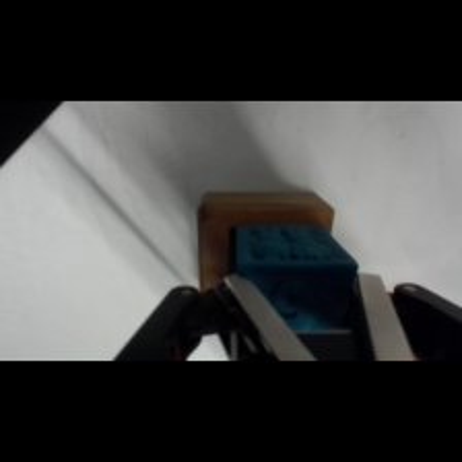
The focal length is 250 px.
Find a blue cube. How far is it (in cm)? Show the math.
Position in the image: (302, 271)
Edges: (244, 278), (355, 278)
Size in the image = 355 − 244 = 111 px
Physical size ≈ 5.0 cm
Depth = focal length × physical size / size in the image = 250 × 5.0 / 111 = 11.3 cm
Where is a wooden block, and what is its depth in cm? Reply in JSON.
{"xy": [219, 213], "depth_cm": 15.7}
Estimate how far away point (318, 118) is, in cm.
17.1
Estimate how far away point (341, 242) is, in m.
0.204
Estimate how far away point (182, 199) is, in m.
0.194
